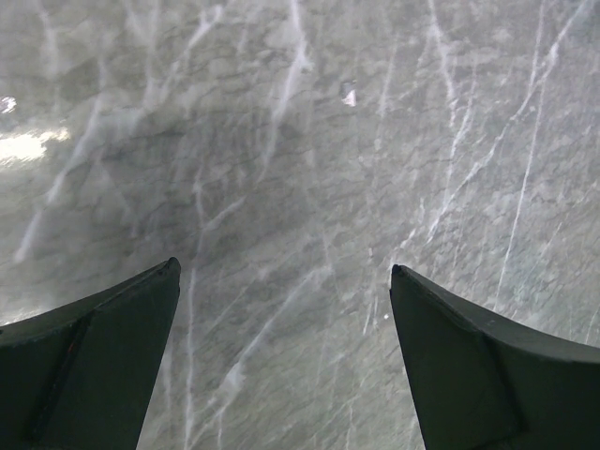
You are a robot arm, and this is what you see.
- Going by depth from the camera, is the surface at (x=366, y=248) the nearer one relative to the surface at (x=534, y=101)? Yes or no?
- Yes.
- Depth reading at the surface at (x=190, y=350)?
- Its depth is about 20.7 cm.
- Judge whether the surface at (x=227, y=252) lies more than 45 cm away from the camera. Yes or no?
- No.
- Is the surface at (x=499, y=421) or the surface at (x=531, y=130) the nearer one?
- Going with the surface at (x=499, y=421).
- need distance the surface at (x=190, y=350) to the surface at (x=227, y=252)
- Around 5.9 cm.
- Estimate the camera's range to the surface at (x=36, y=354).
- Approximately 6.9 cm.
- Measure the straight-line distance from the surface at (x=36, y=354) to the surface at (x=499, y=421).
- About 8.9 cm apart.
